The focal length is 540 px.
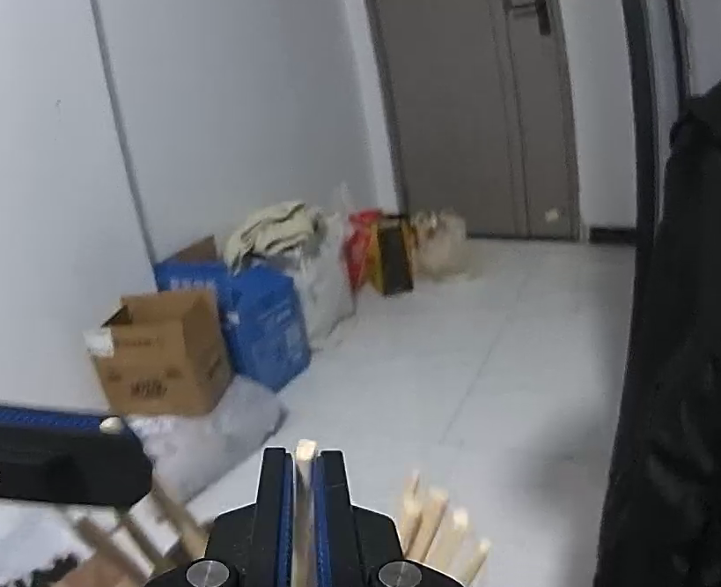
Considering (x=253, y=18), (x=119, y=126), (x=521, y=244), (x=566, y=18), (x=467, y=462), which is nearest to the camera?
(x=467, y=462)

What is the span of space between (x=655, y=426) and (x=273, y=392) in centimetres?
117.4

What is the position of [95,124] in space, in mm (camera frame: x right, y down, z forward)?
(-613, -408, 1128)

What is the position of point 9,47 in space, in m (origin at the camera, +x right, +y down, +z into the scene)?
(-0.726, -0.541, 0.890)

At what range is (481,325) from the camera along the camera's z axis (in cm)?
160.8

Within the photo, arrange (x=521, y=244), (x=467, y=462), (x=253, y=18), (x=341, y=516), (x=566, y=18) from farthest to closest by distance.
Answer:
(x=521, y=244)
(x=566, y=18)
(x=253, y=18)
(x=467, y=462)
(x=341, y=516)

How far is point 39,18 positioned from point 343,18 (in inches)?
59.27

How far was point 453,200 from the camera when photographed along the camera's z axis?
244.5 centimetres

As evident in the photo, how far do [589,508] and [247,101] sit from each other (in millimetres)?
1482

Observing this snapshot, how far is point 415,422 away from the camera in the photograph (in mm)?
1201

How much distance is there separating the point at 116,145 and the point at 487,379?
1.08m

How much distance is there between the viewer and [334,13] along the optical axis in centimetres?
210.2

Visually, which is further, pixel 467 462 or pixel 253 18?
pixel 253 18

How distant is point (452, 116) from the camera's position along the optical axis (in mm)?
2282

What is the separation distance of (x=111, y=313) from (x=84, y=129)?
447 mm

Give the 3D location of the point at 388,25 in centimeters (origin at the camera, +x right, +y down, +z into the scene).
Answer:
(14.8, -119.7, 222.1)

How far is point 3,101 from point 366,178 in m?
1.69

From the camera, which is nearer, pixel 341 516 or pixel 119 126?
pixel 341 516

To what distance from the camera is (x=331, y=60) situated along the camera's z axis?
209.9cm

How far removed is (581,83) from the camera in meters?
1.96

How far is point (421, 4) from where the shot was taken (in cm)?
211.8

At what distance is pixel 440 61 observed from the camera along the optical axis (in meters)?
2.20

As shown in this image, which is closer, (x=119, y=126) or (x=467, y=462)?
(x=467, y=462)
